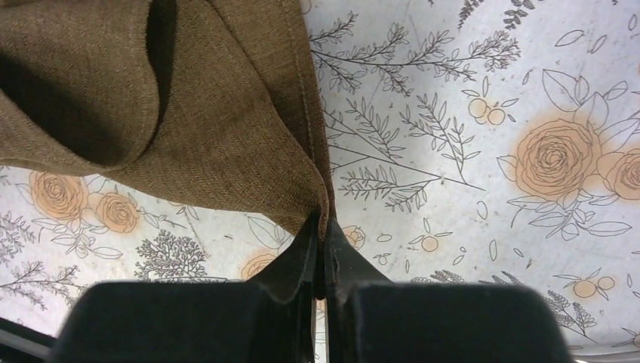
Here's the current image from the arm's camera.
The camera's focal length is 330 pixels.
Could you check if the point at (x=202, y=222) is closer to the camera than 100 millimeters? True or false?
false
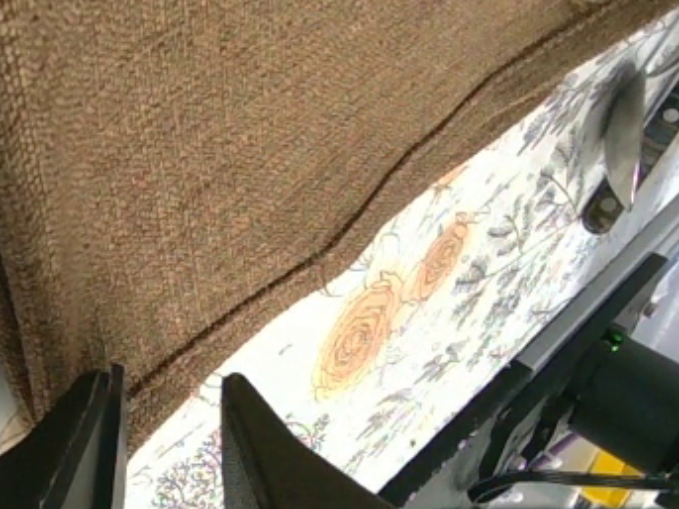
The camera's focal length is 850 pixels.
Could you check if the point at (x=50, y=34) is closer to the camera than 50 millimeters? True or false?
false
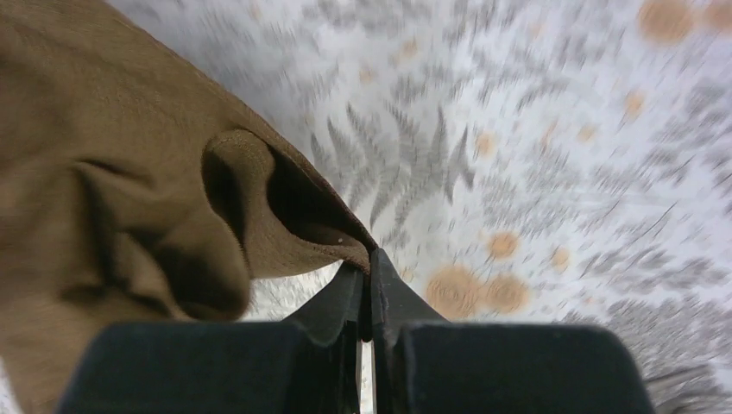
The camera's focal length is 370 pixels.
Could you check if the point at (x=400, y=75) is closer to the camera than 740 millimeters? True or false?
true
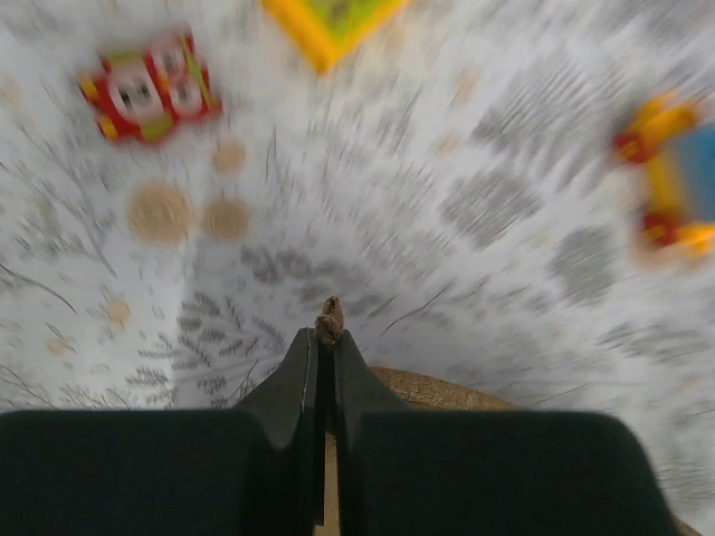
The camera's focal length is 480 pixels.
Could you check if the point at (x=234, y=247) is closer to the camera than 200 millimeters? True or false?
false
